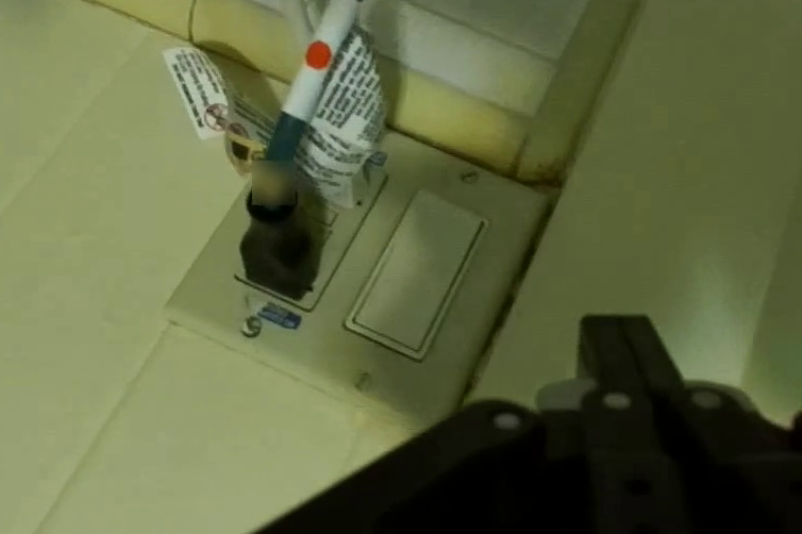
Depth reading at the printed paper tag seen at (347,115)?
0.250 m
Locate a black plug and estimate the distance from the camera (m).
(282,257), 0.268 m
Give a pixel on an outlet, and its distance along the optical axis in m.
(338,242), 0.302 m
